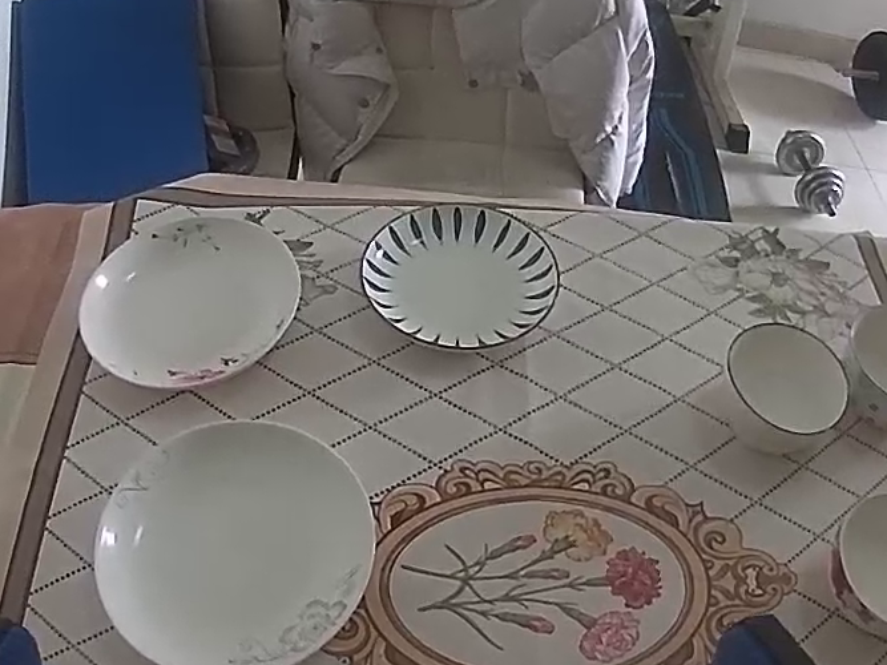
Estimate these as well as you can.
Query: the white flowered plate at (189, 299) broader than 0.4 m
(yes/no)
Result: no
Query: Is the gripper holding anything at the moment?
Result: No, nothing
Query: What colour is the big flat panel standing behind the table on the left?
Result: Blue
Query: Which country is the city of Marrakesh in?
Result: Morocco
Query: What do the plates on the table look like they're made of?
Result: They look like they're made of glazed ceramic or porcelain.
